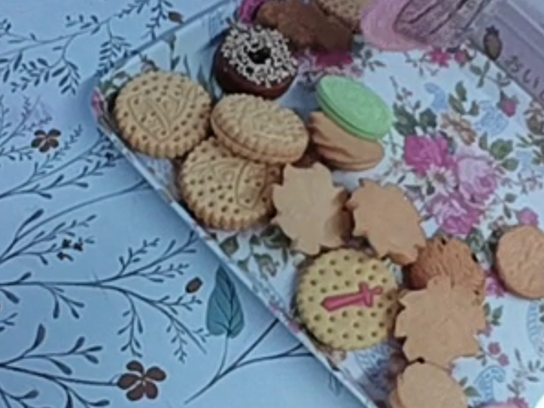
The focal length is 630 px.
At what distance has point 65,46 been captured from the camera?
0.32m

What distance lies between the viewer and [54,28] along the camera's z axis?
12.74 inches

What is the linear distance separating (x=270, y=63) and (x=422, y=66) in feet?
0.34

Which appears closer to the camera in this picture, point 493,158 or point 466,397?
point 466,397

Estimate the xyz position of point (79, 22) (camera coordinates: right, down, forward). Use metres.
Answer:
(-0.107, -0.101, 0.328)

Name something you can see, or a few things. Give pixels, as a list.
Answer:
- pink cookie (391,21)

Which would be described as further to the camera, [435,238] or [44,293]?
[435,238]

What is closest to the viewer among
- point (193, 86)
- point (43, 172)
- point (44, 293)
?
point (44, 293)

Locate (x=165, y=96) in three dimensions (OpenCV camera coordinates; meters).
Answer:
(-0.052, -0.053, 0.300)

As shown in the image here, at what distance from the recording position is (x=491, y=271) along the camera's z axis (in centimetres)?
30.7

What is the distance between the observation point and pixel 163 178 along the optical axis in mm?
292

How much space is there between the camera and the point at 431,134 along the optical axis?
13.39 inches

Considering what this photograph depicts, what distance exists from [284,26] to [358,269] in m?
0.14

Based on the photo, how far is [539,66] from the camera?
0.34 metres

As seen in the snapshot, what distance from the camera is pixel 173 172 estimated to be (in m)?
0.29

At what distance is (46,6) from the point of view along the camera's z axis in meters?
0.33

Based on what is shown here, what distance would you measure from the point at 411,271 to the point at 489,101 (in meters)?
0.14

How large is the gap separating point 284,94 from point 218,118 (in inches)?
2.26
